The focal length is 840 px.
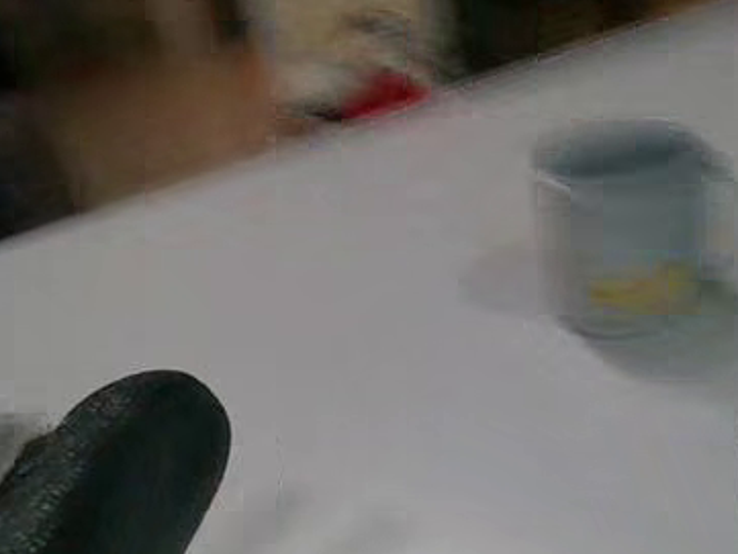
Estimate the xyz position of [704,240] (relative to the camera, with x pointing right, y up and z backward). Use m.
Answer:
(0.148, 0.016, -0.363)

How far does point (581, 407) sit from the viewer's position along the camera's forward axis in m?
0.354

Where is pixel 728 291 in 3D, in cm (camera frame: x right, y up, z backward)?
(18.1, -0.7, -40.9)

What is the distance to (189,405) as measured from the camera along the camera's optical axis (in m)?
0.098

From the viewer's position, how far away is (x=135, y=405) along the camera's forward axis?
8.9cm

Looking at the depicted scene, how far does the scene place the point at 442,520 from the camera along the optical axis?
1.024 feet

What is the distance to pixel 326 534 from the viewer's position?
0.318 m

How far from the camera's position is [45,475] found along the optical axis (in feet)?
0.240

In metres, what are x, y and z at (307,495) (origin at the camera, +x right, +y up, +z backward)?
(-0.025, -0.091, -0.339)

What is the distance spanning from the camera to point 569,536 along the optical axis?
0.958ft

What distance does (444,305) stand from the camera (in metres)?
0.453

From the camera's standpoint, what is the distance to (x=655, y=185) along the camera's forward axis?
0.358 metres
